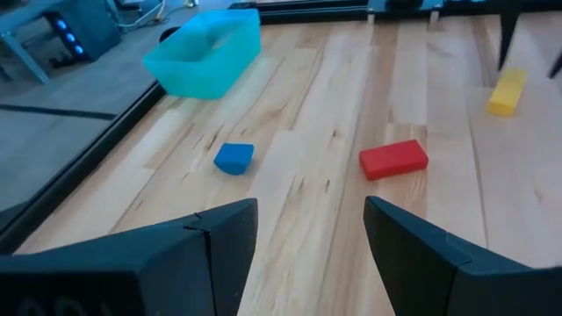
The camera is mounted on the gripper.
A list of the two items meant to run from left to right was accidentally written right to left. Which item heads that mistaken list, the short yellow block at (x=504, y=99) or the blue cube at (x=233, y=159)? the short yellow block
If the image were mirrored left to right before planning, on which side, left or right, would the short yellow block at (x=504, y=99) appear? left
